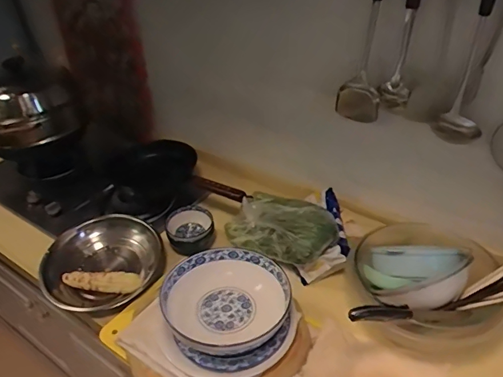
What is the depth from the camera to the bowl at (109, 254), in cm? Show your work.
Edges: (40, 263), (165, 263)
Physical span across the line of sight ≈ 28.6 cm
Span in pixels = 165 − 40 = 125 px
Focal length ≈ 440 px
Distance = focal length × physical span / span in pixels = 440 × 28.6 / 125 = 100.7 cm
